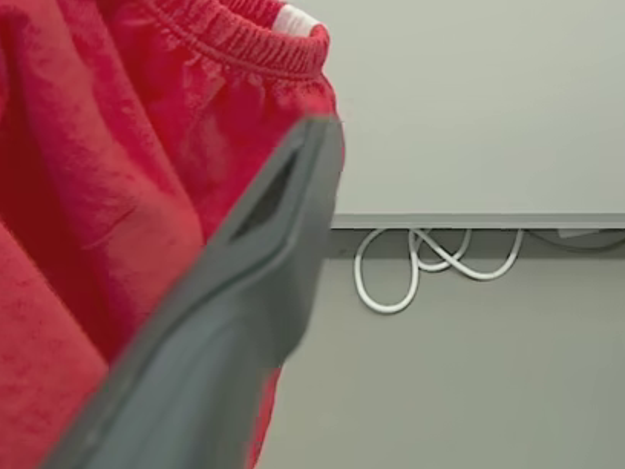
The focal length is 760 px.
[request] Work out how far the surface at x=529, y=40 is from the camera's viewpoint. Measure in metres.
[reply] Close to 0.693m.
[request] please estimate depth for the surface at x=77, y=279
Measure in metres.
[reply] Somewhere near 0.235m.
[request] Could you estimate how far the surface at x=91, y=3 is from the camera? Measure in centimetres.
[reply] Depth: 22.6cm.
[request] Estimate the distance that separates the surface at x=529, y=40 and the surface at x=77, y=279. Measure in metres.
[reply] roughly 0.567m
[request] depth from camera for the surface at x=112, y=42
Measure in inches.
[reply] Maybe 9.1in.
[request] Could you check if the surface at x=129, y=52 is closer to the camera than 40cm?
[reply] yes
